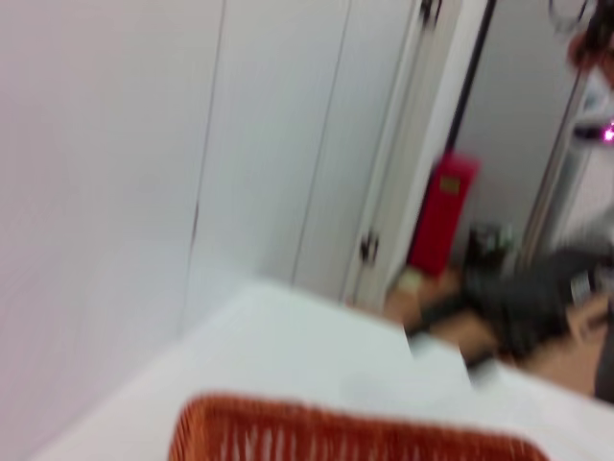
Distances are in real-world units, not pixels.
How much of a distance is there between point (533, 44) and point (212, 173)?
277.2 cm

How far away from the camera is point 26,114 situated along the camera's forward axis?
0.378 meters

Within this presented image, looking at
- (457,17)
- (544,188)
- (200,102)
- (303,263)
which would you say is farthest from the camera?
(544,188)

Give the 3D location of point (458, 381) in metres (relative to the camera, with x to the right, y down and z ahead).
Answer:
(0.196, 0.186, 0.733)

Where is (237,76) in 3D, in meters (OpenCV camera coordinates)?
(-0.069, -0.171, 0.640)

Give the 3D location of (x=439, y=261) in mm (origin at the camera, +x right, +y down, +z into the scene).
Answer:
(726, 150, 3052)

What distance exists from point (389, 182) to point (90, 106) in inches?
85.44

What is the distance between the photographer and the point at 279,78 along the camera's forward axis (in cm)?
75.4

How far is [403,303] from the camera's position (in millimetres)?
2676

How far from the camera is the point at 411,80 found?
94.72 inches

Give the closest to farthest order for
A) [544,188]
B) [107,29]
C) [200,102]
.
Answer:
[107,29] < [200,102] < [544,188]

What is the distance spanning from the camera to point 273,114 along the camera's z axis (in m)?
0.769

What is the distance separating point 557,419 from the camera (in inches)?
27.53

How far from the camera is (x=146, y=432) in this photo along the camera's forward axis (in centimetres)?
54.3

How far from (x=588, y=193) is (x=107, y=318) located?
299.0 centimetres

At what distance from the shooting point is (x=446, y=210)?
2972 millimetres

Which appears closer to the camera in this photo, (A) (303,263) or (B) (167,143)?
(B) (167,143)

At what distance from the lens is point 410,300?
2.731m

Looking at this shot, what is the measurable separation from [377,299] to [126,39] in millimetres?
2334

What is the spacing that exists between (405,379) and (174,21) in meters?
0.477

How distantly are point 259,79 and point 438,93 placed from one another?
74.12 inches

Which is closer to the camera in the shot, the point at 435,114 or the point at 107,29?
the point at 107,29
